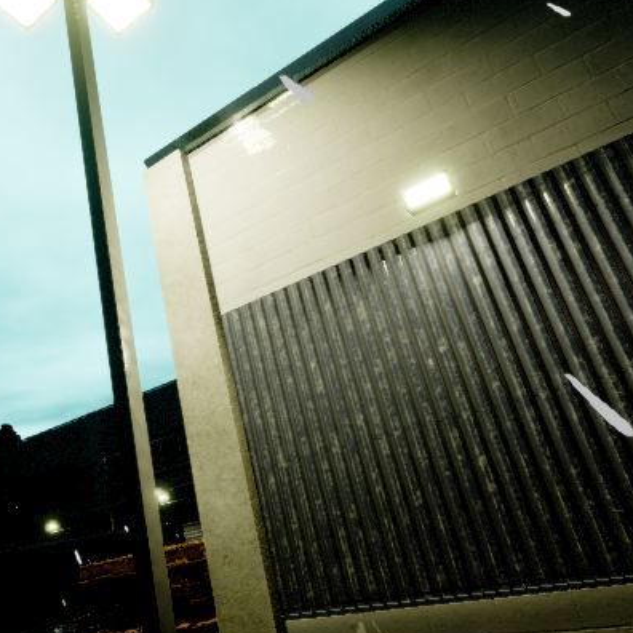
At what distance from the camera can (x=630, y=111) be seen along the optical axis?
5.12 meters

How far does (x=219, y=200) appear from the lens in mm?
6773

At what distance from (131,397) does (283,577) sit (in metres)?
2.67

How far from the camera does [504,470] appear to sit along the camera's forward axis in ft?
15.6

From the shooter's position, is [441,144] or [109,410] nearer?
[441,144]

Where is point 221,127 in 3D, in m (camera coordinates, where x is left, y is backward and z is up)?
(1.33, -6.97, 2.54)

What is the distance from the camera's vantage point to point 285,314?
19.6ft

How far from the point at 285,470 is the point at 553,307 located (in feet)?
9.99

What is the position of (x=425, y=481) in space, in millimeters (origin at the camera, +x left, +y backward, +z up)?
(-997, -4972, -1583)

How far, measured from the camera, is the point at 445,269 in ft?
17.7

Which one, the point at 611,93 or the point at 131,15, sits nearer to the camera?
the point at 611,93

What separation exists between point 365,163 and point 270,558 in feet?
14.7

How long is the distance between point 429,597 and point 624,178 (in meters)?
4.08

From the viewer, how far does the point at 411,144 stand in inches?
231

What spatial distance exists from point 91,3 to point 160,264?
365cm

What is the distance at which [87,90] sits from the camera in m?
5.22

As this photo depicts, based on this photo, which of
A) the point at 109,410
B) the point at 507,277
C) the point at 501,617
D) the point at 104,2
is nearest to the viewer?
the point at 501,617

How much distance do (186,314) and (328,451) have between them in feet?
8.12

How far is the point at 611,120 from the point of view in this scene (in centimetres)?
516

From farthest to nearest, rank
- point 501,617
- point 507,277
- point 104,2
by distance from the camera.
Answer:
point 104,2 > point 507,277 > point 501,617

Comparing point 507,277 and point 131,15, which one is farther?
point 131,15

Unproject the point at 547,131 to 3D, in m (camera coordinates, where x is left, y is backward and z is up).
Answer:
(-2.11, -5.35, 1.72)

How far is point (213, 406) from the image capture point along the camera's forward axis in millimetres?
5845
